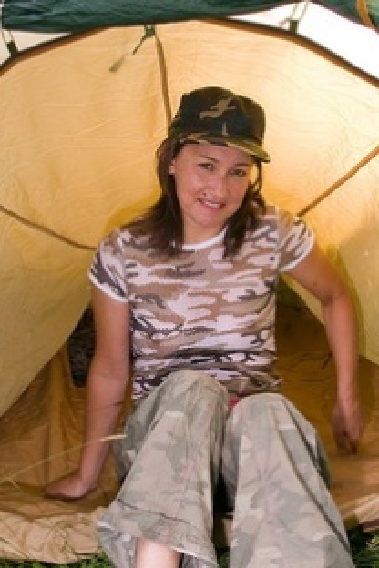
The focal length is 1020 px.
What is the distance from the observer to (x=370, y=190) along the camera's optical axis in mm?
3233

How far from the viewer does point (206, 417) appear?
2.09 m

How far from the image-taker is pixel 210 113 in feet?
8.09

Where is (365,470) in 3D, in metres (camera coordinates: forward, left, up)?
(2.77, -0.48, -0.51)

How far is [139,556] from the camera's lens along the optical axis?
2.00m

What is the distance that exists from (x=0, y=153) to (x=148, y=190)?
68 centimetres

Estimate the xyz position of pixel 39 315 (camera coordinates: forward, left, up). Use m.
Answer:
(3.32, 0.49, -0.11)

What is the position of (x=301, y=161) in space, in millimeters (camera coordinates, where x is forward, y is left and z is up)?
(3457, -374, 408)

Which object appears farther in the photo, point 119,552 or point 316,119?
point 316,119

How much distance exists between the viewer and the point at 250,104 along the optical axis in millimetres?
2548

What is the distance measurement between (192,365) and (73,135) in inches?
43.4

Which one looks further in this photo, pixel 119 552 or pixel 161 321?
pixel 161 321

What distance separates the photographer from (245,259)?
2566 millimetres

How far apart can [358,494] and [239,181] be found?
874 millimetres

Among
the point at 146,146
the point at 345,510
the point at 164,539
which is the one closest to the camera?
the point at 164,539

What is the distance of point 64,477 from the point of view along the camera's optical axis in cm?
286

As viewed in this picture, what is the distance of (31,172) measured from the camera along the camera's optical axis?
3.24 metres

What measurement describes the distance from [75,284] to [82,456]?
38.9 inches

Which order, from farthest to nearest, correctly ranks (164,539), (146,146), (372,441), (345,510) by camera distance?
1. (146,146)
2. (372,441)
3. (345,510)
4. (164,539)

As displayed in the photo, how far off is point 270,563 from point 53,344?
1.65 metres

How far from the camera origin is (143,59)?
10.7 ft

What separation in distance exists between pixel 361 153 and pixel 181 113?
3.00ft

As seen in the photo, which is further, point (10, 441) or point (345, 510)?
point (10, 441)
